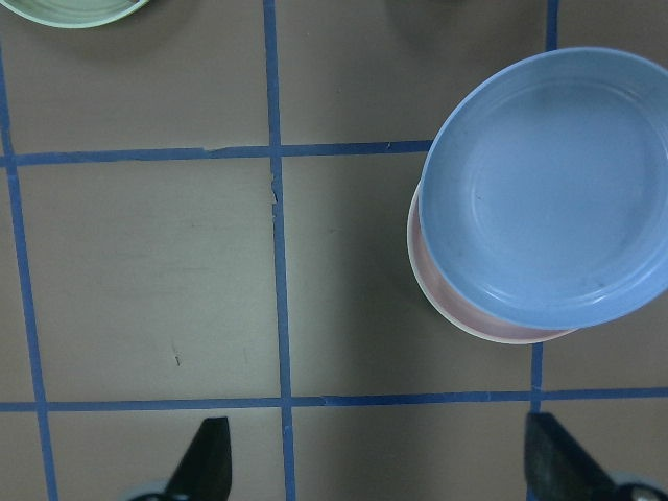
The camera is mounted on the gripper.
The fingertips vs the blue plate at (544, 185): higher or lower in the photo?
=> lower
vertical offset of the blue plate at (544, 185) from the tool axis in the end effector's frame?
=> up by 8.6 cm
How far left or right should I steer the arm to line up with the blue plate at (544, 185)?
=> right by 15.0 cm
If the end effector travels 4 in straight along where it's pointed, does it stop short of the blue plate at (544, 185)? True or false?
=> true
